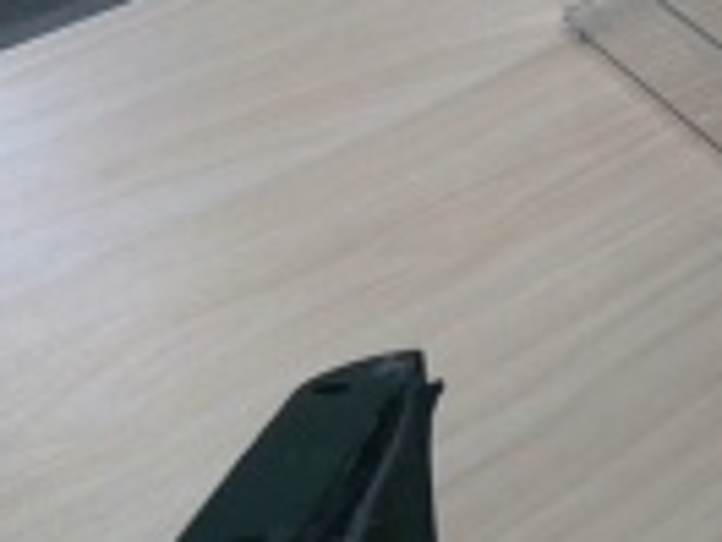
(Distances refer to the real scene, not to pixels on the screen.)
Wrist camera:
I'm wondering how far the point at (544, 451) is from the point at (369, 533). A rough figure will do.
approximately 19 centimetres
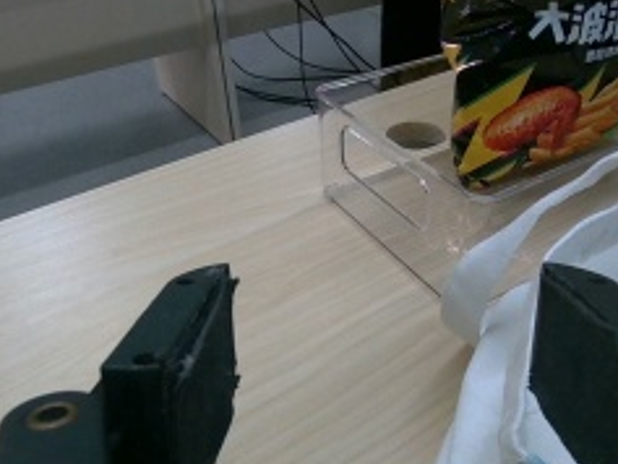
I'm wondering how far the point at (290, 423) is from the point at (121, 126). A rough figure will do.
approximately 184 centimetres
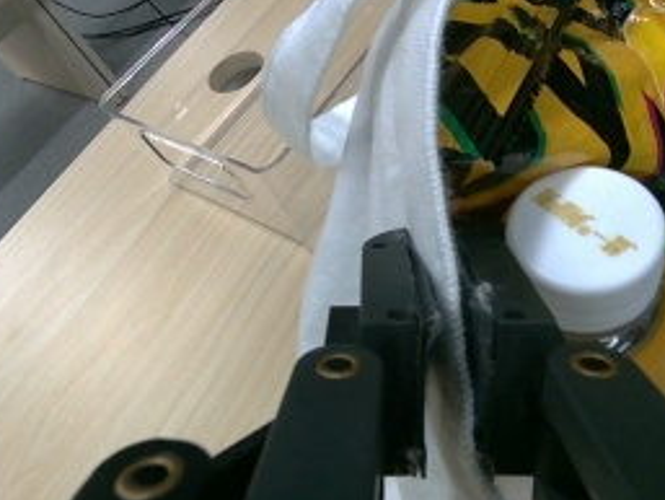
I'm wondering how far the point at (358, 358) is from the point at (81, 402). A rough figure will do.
approximately 31 centimetres
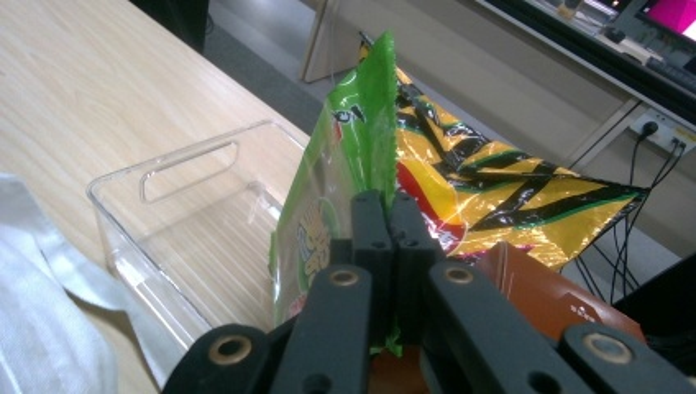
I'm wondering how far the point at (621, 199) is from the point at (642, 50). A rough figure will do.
approximately 158 centimetres
